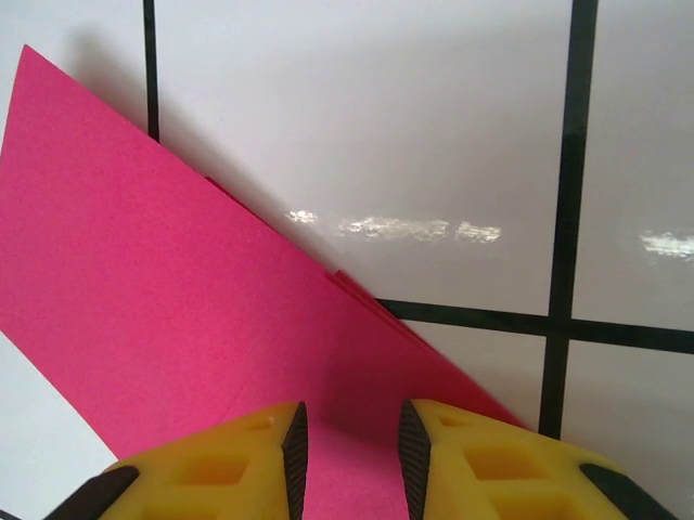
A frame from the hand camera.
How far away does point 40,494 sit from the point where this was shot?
15 cm
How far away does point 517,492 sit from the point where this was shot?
6 cm
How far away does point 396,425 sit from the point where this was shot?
9 cm
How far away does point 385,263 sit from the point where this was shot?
9 cm
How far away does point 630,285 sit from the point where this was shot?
7 cm
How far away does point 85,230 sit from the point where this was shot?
12 cm
